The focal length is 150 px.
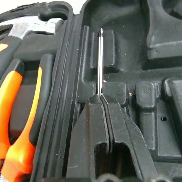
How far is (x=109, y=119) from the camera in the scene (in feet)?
0.222

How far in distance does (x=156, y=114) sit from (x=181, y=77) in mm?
30

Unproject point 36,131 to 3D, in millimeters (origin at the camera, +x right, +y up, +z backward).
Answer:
(-37, -27, -100)

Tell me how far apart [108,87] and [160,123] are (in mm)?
41

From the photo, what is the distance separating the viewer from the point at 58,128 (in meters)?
0.095

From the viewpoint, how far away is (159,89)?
0.099 m

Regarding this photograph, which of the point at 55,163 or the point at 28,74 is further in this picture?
the point at 28,74

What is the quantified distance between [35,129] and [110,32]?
0.105 m

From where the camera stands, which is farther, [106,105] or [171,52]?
[171,52]

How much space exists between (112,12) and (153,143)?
0.132 meters

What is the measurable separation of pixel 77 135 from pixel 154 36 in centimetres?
9.8

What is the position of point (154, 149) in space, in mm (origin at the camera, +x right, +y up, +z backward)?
(36, -34, -86)

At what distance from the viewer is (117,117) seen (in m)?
0.068

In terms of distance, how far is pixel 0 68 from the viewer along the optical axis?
140 mm

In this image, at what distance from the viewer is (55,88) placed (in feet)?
0.363

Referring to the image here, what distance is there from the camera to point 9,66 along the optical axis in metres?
0.137

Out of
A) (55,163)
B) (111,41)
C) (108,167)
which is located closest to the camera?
(108,167)

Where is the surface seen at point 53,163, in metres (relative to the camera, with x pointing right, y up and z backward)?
(-0.022, -0.042, -0.086)

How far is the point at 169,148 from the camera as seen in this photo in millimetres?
88

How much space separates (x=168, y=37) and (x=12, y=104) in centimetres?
13.5

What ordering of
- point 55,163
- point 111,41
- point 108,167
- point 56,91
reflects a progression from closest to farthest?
point 108,167
point 55,163
point 56,91
point 111,41

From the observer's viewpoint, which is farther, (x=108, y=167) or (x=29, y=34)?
(x=29, y=34)

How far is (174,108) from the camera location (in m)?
0.092
